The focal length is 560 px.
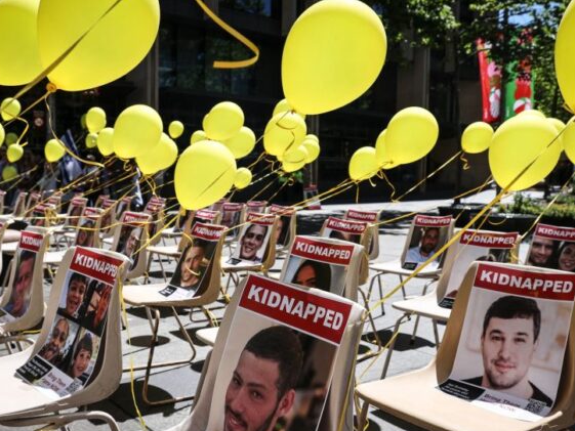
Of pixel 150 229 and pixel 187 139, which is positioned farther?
pixel 187 139

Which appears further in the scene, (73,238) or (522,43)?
(522,43)

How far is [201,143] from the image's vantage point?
383 centimetres

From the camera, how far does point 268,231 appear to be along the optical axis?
5.56 metres

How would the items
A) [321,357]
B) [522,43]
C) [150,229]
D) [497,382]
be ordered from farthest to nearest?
[522,43]
[150,229]
[497,382]
[321,357]

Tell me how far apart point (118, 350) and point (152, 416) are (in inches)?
49.1

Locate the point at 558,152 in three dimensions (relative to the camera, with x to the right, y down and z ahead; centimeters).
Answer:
(192, -45, 410)

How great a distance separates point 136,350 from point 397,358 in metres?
2.12

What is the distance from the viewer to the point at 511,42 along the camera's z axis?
49.7 ft

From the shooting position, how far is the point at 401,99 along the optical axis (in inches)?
1152

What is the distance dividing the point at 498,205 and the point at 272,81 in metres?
13.0

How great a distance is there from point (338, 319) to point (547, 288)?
1.17 meters

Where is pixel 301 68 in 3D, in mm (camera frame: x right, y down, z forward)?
(68, -720, 2754)

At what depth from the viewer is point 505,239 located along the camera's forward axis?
13.2 ft

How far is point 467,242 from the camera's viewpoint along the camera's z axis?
3784mm

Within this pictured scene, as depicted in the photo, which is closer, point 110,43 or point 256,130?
point 110,43

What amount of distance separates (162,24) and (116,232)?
15829 millimetres

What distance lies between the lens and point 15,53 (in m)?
3.09

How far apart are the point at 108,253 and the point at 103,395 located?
65 centimetres

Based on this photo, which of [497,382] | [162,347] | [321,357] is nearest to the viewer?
[321,357]

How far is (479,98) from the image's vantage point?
34437mm

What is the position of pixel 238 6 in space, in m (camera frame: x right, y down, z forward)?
(-1.91, -8.07, 21.64)

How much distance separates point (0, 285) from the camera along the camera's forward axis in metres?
6.79
